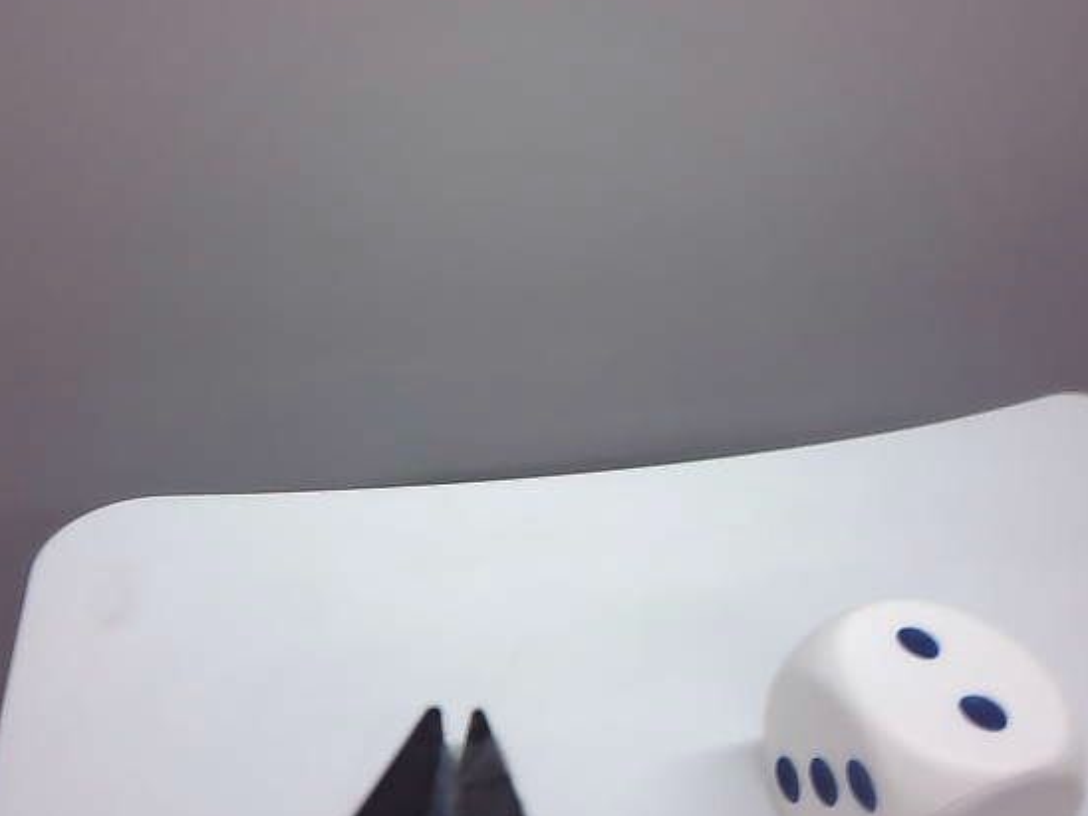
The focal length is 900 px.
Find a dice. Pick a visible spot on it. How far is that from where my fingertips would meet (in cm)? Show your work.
Where the fingertips would meet: pixel (450, 744), depth ≈ 9.5 cm
Dice: pixel (920, 735), depth ≈ 28.6 cm
Ahead = object depth - fingertip depth = 28.6 - 9.5 = 19.1 cm
Right of the fingertips ≈ 13.0 cm
Down from the fingertips ≈ 7.3 cm
Straight-line distance = √(ahead² + right² + down²) = √(19.1² + 13.0² + 7.3²) = 24.2 cm
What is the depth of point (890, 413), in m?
1.080
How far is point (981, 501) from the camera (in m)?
0.544
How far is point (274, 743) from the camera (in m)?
0.355
